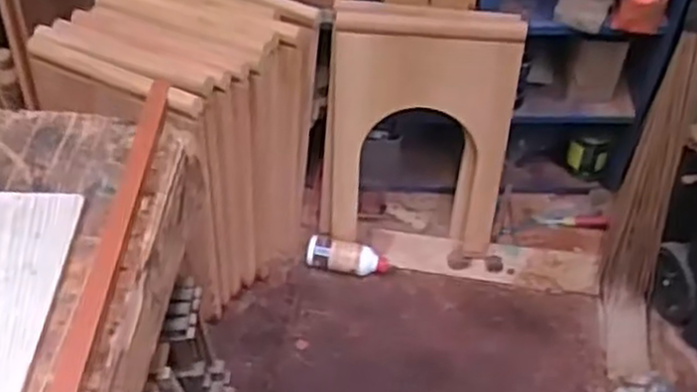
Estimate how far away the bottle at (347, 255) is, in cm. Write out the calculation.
Edges: (306, 248), (391, 266)
Actual size ≈ 20.6 cm
Apparent size = √((391 − 306)² + (266 − 248)²) = 87 px
Focal length ≈ 760 px
Depth = focal length × actual size ÷ apparent size = 760 × 20.6 ÷ 87 = 180.0 cm
